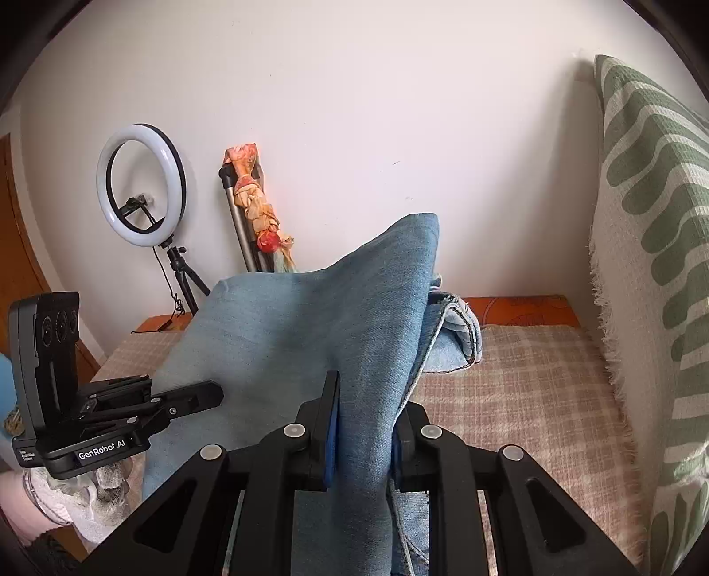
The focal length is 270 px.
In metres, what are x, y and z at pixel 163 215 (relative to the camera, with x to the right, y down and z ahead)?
(-0.433, -0.204, 0.470)

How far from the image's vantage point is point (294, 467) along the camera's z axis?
65 mm

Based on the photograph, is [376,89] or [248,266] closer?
[376,89]

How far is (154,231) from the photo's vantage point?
1.324ft

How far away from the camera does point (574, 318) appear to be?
13.68 inches

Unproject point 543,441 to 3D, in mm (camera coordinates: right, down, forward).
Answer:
(200, 145, 218)

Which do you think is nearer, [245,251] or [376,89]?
[376,89]

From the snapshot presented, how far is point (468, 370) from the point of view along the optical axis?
32.8 cm

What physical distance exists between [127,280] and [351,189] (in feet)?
2.669

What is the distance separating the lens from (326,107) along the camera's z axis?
31.4 centimetres

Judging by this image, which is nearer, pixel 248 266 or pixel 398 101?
pixel 398 101

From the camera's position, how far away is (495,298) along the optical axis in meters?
0.439

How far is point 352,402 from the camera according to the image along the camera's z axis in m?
0.092

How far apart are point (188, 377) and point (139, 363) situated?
1.815 feet

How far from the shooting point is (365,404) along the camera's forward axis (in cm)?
8.9

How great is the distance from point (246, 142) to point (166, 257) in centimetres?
39.4

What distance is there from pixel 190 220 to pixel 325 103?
366 millimetres

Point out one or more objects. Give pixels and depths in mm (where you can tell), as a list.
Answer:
- tripod (142, 186): 428 mm
- pants (461, 341)
